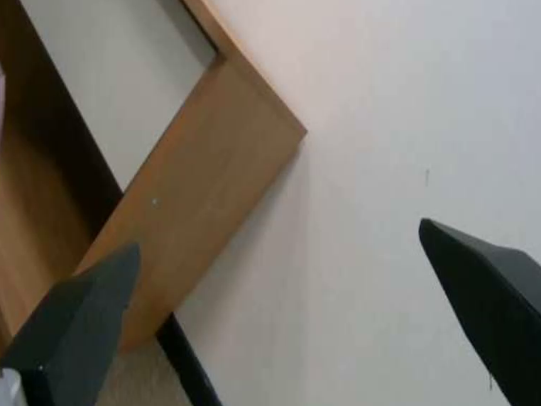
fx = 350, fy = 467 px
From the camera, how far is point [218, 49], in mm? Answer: 322 mm
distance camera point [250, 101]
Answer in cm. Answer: 40 cm
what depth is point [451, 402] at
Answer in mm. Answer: 564 mm
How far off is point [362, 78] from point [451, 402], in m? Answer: 0.43 m
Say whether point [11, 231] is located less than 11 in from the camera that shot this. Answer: No
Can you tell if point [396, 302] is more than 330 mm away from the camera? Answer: Yes
